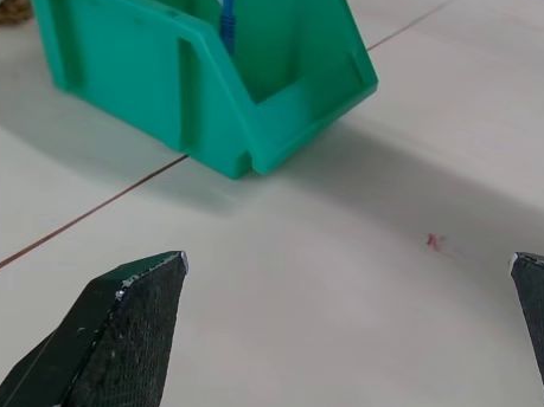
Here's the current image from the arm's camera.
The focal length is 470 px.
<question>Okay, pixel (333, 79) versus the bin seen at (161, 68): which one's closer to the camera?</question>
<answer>bin seen at (161, 68)</answer>
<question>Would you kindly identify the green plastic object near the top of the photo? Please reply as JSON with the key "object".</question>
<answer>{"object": "storage bin"}</answer>
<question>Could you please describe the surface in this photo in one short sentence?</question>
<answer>It is a smooth, whitish surface with a thin reddish line running across it.</answer>
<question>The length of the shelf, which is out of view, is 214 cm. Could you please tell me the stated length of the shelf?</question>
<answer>214 cm</answer>
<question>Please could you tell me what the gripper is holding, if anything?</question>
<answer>Nothing; the gripper is empty.</answer>
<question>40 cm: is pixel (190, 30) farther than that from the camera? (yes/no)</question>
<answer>no</answer>
